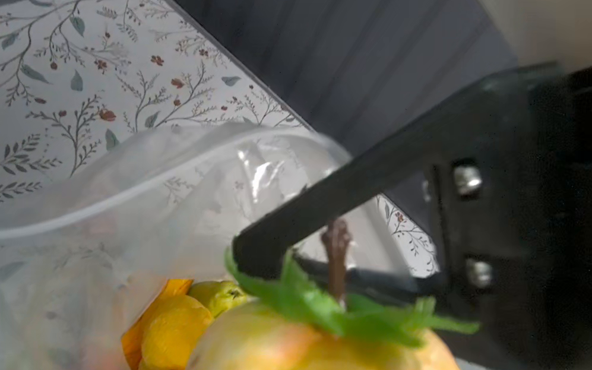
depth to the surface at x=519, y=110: 85 millimetres
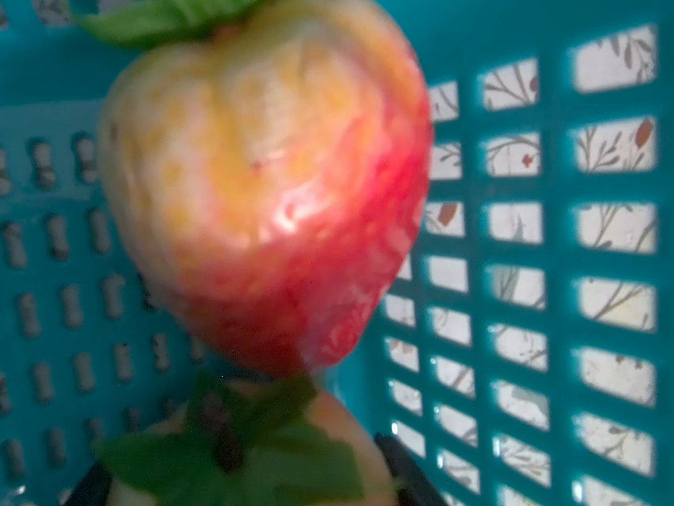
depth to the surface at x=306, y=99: 50 millimetres
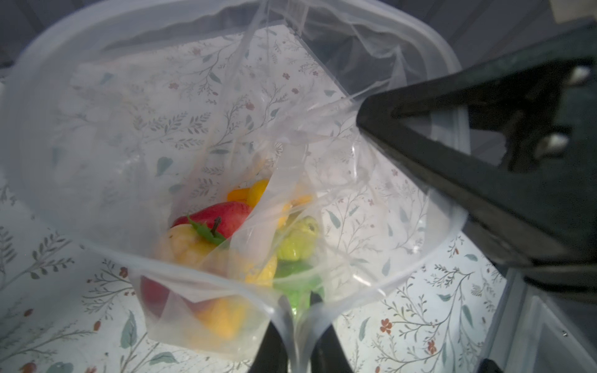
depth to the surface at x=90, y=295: 224 millimetres
